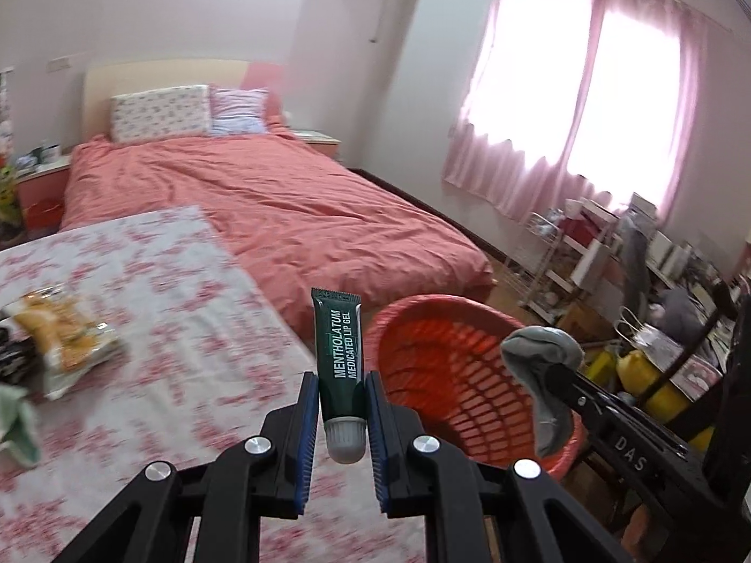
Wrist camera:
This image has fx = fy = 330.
Horizontally in the image, the dark green lip gel tube is, relative to the snack bag at x=67, y=337, to the right.
Since the snack bag at x=67, y=337 won't move, the basket at x=431, y=348 must go to the left in the image to meet it.
the depth move for the dark green lip gel tube to reach the snack bag at x=67, y=337, relative to the camera, is farther
the depth move for the dark green lip gel tube to reach the basket at x=431, y=348, relative to the camera, is farther
